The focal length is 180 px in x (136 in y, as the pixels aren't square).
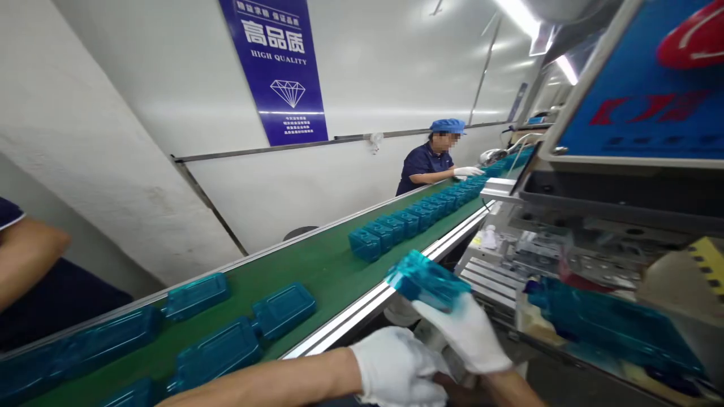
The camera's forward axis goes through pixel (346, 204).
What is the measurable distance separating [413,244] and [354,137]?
1548 mm

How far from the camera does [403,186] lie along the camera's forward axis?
61.62 inches

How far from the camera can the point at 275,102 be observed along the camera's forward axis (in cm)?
114.7

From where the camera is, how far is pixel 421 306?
0.905 ft

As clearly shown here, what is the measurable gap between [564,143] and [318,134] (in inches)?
59.96

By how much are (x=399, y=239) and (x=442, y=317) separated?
1.280 feet

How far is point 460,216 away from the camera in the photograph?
0.826 metres

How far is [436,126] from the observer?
1.215m

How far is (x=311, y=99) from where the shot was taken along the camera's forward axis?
125.8 centimetres

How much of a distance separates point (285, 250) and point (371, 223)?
34.3cm

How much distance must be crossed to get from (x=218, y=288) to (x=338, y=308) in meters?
0.339

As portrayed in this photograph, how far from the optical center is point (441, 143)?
49.75 inches

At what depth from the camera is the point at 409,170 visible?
137.8cm

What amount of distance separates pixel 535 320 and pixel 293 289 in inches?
18.49

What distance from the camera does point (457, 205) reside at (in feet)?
2.848

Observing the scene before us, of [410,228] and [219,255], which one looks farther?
[219,255]

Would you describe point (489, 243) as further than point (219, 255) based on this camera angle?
No

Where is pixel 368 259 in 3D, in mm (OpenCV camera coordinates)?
(68, 230, 554)

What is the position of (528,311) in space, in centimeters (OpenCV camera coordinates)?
(31.5, 24.6, 30.4)

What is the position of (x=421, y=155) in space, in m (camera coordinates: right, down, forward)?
(0.553, -0.479, 1.304)
